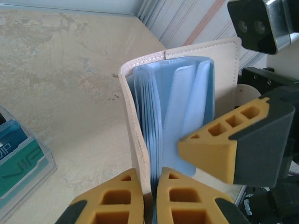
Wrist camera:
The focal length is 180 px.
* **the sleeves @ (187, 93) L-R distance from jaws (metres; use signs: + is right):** 0.022
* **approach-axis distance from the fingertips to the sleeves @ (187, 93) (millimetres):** 29
